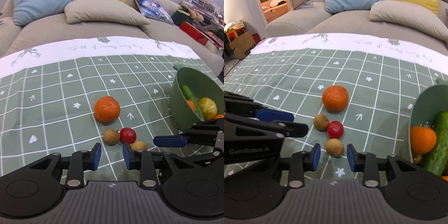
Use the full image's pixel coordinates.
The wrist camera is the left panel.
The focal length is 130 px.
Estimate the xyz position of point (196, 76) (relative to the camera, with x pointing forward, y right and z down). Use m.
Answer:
(0.281, 0.225, -0.096)

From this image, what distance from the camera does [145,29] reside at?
64.5 cm

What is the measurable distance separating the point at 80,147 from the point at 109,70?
0.705 feet

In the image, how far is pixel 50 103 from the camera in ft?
0.793

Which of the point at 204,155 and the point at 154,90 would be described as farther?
the point at 154,90

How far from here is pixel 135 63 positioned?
370 mm

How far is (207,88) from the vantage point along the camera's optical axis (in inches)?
11.12

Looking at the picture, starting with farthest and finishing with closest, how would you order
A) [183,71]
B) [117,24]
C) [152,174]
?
[117,24] > [183,71] > [152,174]

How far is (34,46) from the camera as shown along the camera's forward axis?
0.381 meters

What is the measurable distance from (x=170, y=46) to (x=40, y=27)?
0.677 metres

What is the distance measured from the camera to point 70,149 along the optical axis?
199mm

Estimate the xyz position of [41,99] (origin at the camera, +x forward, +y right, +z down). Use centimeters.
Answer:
(24.4, -15.1, -2.8)

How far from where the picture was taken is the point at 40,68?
0.300 metres

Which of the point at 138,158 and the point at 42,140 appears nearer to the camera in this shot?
the point at 138,158

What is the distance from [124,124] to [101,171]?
97 mm

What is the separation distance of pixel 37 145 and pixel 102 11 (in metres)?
0.654

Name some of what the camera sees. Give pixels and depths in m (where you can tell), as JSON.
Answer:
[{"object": "green checked cloth", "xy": [42, 103], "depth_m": 0.239}, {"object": "beige sofa", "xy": [76, 29], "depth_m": 0.476}, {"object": "small red fruit", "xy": [128, 135], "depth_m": 0.206}, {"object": "green bowl", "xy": [180, 82]}]

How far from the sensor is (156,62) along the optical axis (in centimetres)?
40.1
